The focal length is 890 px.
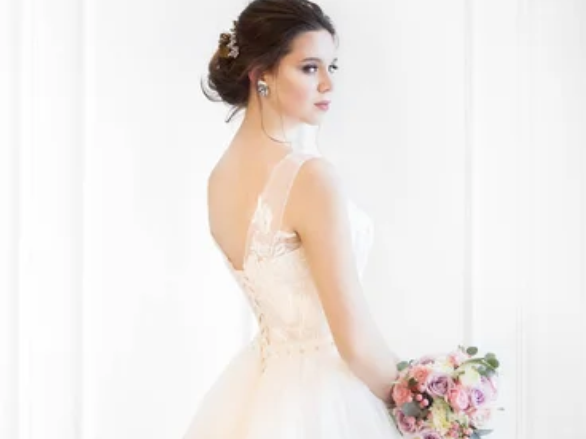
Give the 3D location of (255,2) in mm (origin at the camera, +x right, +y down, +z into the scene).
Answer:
(-96, -560, 2279)

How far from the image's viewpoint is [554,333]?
8.96 feet

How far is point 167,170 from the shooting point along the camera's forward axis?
279cm

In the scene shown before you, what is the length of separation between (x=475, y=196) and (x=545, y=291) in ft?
1.21

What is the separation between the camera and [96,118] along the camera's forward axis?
2795mm

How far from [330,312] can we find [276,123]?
517 millimetres

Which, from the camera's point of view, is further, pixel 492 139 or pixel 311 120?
pixel 492 139

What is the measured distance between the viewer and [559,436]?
9.00 feet

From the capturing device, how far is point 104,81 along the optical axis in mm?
2787

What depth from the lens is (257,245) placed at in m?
2.06

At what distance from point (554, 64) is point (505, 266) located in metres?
0.65

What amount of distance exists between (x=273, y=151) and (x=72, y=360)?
3.72 ft

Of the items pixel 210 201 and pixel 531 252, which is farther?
pixel 531 252

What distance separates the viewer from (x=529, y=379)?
9.01 ft

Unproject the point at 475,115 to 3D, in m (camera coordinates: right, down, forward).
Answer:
(0.57, -0.32, 2.72)

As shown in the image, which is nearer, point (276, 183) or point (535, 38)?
point (276, 183)

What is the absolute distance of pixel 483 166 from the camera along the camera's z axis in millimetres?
2740

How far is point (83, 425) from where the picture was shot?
2.82 m

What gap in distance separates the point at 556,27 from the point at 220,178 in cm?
123

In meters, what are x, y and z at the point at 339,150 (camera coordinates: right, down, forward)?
(0.15, -0.22, 2.76)

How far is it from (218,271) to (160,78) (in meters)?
0.63
